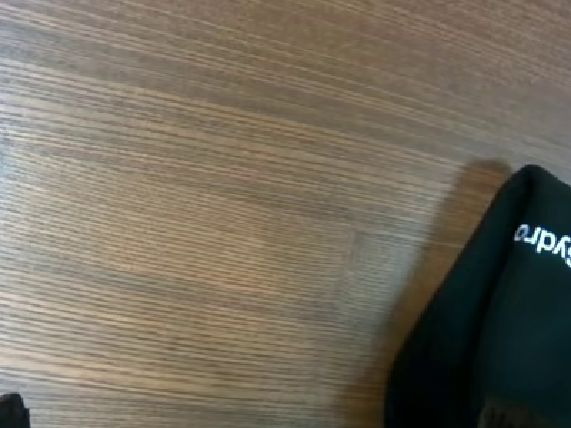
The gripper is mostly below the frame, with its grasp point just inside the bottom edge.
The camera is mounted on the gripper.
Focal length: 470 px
Operator: so is the cloth at (563, 328) left of the tool tip or what
Robot: No
Operator: Ignoring left-right and up-down, how far ahead of the fingers along the gripper's pointing direction is the cloth at (563, 328), in inches?
Robot: Around 4.7 inches
